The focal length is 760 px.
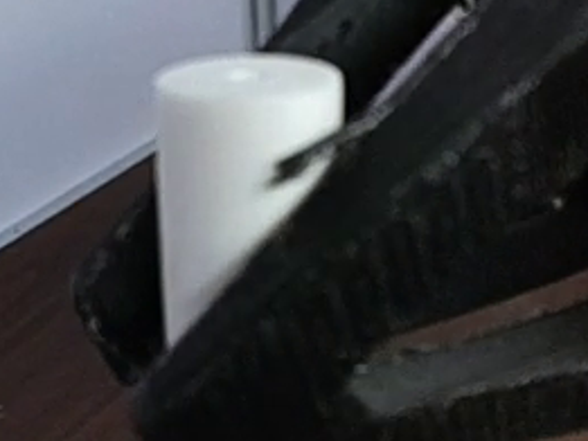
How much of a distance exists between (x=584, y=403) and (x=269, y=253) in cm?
3.6

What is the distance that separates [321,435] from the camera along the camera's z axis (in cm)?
6.4

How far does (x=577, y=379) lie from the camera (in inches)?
2.69

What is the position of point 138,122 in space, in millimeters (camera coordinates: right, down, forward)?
(-159, -99, 758)

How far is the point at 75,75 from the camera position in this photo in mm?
666

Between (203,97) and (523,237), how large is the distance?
2.13 inches

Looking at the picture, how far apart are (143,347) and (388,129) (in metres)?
0.03

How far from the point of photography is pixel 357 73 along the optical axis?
0.08 meters

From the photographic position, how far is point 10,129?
0.63 meters

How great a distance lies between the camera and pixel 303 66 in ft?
0.20

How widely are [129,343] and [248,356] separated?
0.02m

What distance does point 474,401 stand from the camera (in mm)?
66

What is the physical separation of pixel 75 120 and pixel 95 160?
0.05 metres

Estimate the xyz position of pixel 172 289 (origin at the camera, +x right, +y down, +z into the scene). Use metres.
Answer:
(-0.010, 0.006, 0.064)

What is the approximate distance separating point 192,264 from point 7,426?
47.2 cm

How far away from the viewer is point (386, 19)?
7.6 centimetres

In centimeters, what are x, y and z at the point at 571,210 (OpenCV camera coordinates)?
(3.6, -0.1, 9.4)

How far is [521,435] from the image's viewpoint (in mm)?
70
